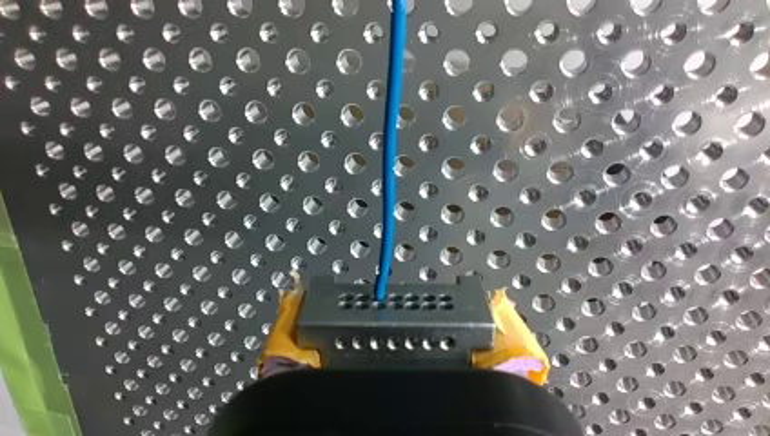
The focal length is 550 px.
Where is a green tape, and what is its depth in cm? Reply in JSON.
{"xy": [39, 391], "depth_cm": 33.2}
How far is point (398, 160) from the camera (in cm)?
21.9
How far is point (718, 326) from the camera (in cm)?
22.6
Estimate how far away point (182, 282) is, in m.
0.269
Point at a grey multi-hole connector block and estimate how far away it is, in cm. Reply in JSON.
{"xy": [420, 329], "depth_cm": 11.2}
